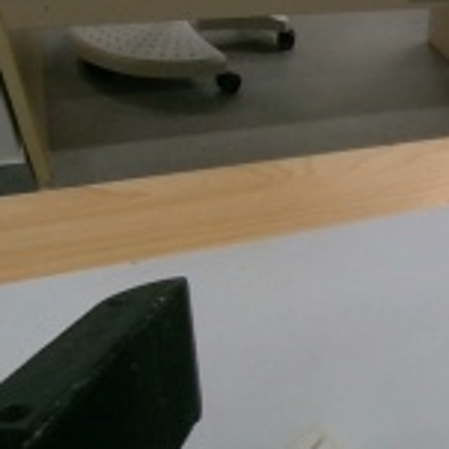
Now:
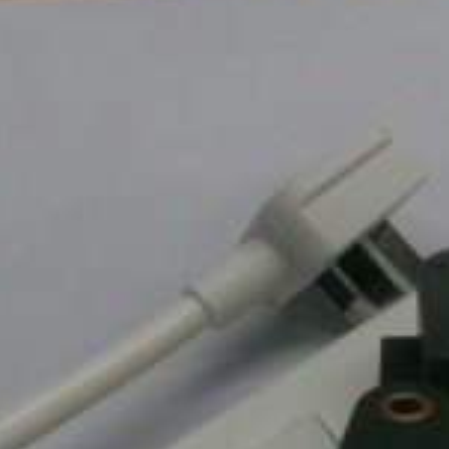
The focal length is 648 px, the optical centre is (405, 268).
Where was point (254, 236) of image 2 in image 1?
out of view
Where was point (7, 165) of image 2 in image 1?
hidden
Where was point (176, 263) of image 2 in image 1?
out of view
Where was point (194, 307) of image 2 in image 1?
out of view
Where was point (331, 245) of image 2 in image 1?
out of view
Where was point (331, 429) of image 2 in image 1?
out of view
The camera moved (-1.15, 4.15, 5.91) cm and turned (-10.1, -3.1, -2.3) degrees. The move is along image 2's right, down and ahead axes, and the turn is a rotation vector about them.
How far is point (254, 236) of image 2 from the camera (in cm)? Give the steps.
In image 1: out of view, so can't triangulate
Depth by eye: about 12.7 cm
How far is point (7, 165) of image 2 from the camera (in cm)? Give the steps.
In image 1: hidden, so can't triangulate
Depth by eye: about 16.8 cm
